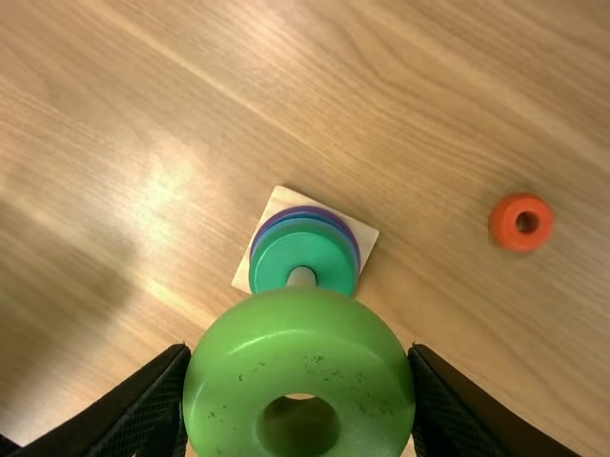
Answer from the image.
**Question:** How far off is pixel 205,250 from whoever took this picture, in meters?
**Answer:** around 0.294 meters

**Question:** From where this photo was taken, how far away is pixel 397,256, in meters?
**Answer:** around 0.292 meters

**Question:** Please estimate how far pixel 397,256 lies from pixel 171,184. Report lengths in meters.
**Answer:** around 0.187 meters

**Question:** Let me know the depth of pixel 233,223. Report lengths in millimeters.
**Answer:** around 292 millimeters

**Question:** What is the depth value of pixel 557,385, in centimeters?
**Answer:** around 29.9 centimeters

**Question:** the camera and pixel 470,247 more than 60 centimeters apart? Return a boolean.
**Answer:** false

